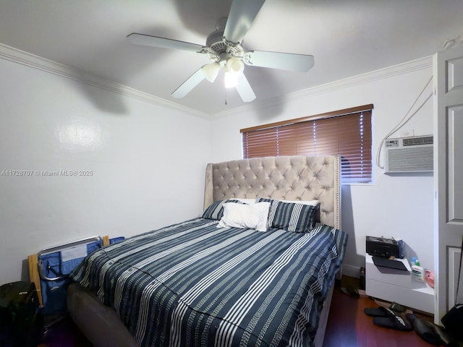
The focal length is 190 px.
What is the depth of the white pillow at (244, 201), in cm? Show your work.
Edge pixels: (228, 199), (256, 200)
True span across the view ~ 37.4 cm
Span in the image = sqrt((256 - 228)**2 + (200 - 199)**2) = 28 px
Distance = focal length * true span / span in the image = 190 * 37.4 / 28 = 253.8 cm
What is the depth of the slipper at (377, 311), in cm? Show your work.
Edge pixels: (364, 312), (394, 312)
True span across the view ~ 26.2 cm
Span in the image = 394 - 364 = 30 px
Distance = focal length * true span / span in the image = 190 * 26.2 / 30 = 165.9 cm
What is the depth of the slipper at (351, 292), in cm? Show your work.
Edge pixels: (341, 290), (359, 293)
True span across the view ~ 19.2 cm
Span in the image = sqrt((359 - 341)**2 + (293 - 290)**2) = 18 px
Distance = focal length * true span / span in the image = 190 * 19.2 / 18 = 202.7 cm
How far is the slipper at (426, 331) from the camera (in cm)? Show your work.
Edge pixels: (409, 313), (442, 345)
True span across the view ~ 34.7 cm
Span in the image = sqrt((442 - 409)**2 + (345 - 313)**2) = 46 px
Distance = focal length * true span / span in the image = 190 * 34.7 / 46 = 143.3 cm
